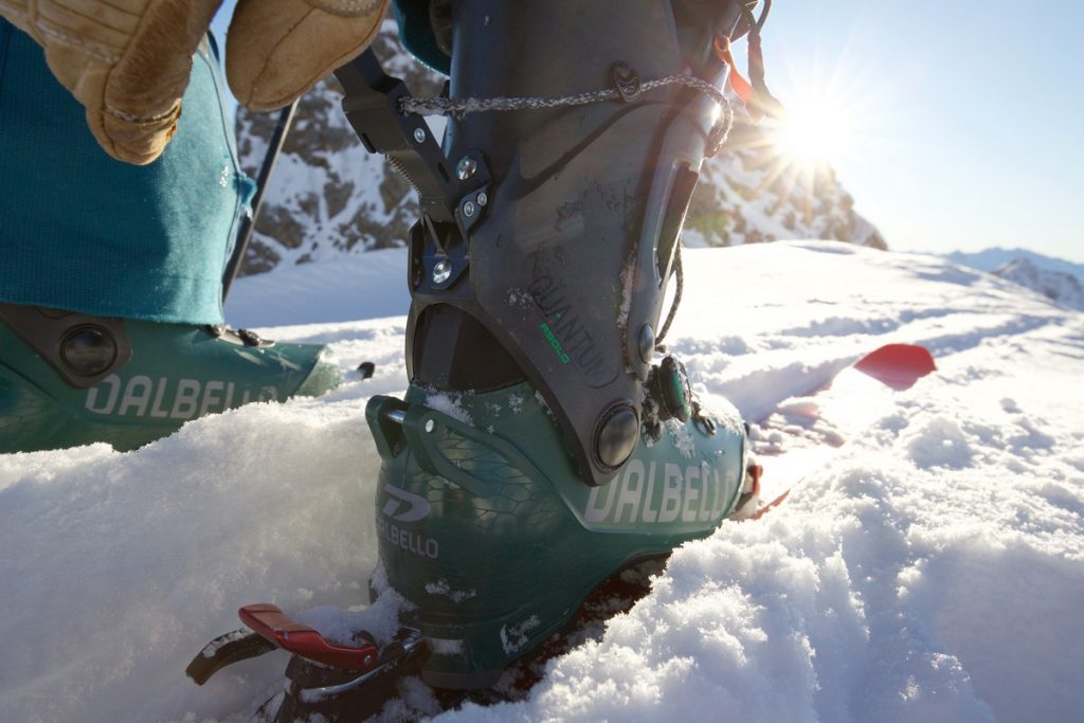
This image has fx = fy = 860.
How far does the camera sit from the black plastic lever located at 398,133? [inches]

13.6 inches

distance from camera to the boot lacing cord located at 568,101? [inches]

14.5 inches

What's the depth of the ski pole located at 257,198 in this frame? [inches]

32.1 inches

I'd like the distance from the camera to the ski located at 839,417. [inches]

29.1 inches

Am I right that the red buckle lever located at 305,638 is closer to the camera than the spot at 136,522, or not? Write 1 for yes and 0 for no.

1

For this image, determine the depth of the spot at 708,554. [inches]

15.3 inches

